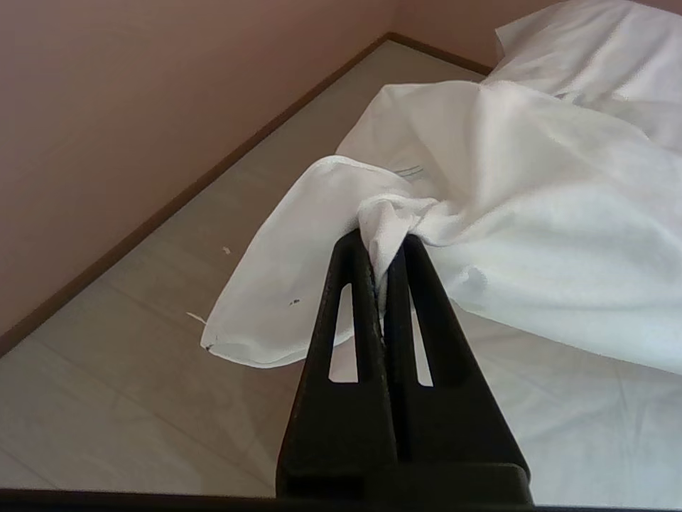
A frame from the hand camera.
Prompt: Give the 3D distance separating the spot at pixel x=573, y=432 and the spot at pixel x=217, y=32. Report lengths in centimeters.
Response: ~109.6 cm

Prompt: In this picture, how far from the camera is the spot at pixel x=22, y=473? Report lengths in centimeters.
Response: ~82.9 cm

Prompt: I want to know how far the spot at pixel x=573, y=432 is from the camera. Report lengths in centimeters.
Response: ~43.4 cm

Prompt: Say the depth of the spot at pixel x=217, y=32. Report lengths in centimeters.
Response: ~110.4 cm

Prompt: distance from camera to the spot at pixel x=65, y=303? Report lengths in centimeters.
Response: ~104.4 cm

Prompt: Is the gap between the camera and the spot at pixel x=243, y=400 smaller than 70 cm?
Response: no

